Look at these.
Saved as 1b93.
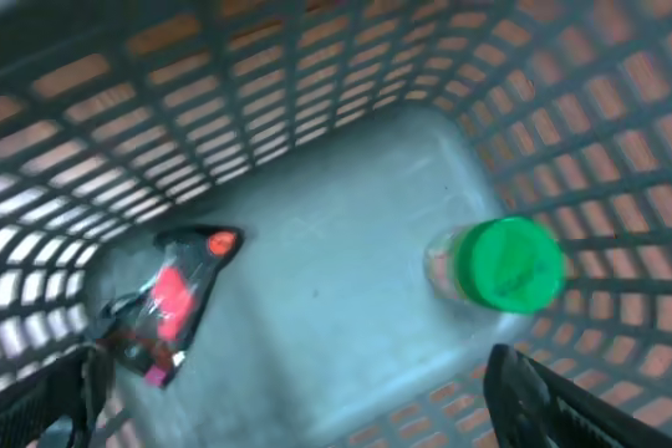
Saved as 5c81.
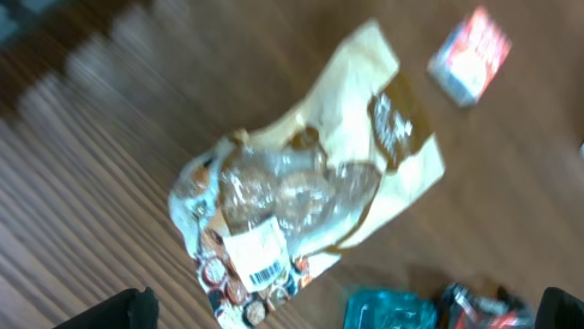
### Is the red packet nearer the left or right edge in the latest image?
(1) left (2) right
(2)

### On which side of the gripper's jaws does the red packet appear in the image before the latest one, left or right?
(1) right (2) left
(2)

